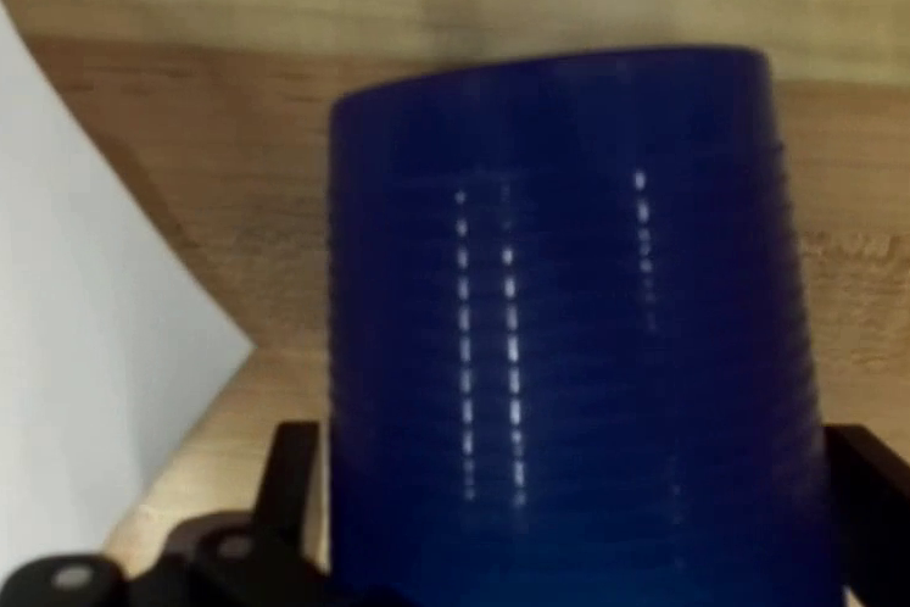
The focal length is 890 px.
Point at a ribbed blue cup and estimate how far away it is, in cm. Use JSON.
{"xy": [582, 484], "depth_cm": 11.8}
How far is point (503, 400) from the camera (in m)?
0.120
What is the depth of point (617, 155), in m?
0.118
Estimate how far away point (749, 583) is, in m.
0.120
